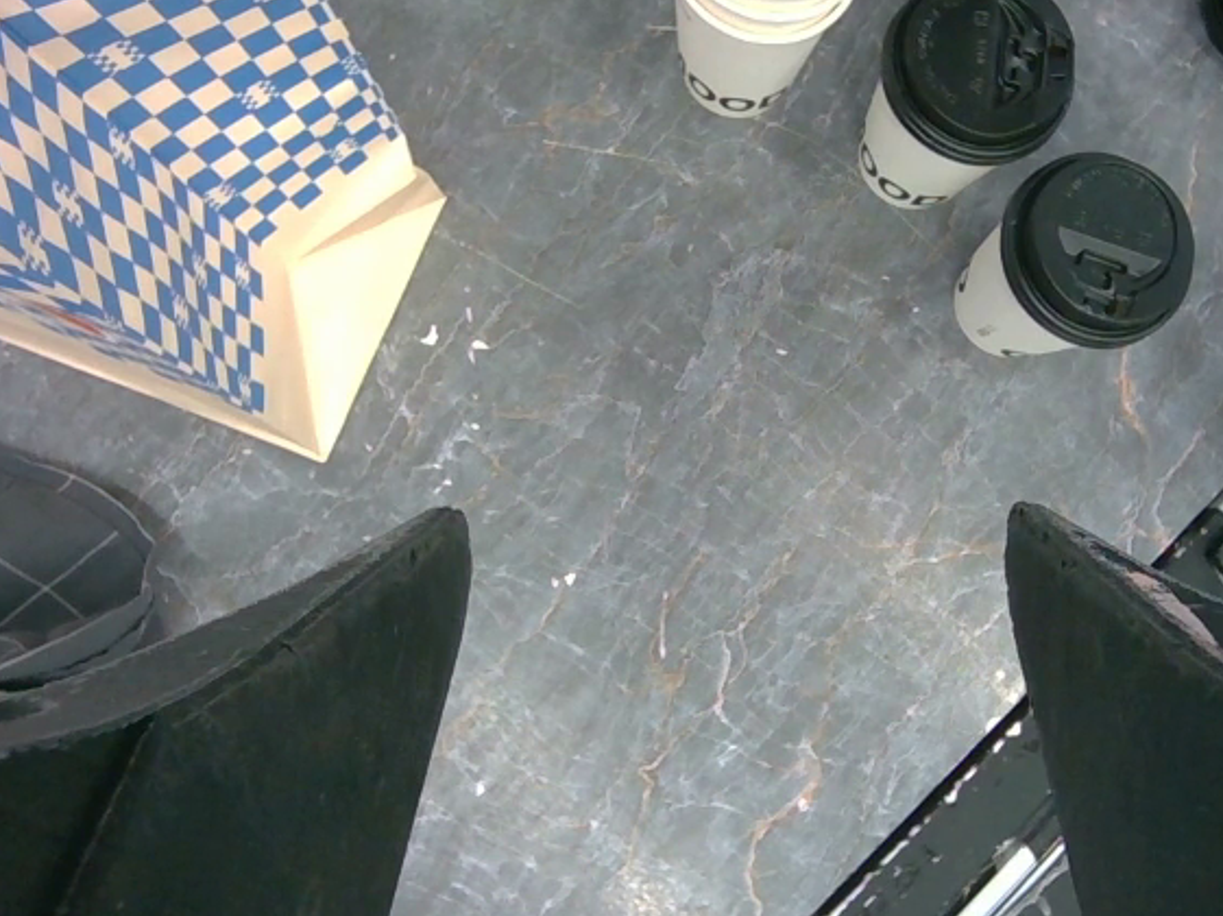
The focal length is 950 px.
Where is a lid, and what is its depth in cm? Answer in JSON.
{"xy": [1099, 225], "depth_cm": 41.6}
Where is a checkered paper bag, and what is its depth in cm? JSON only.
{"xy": [116, 182], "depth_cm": 27.8}
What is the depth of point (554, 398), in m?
0.491
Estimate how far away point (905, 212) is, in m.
0.530
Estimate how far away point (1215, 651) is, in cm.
8.6
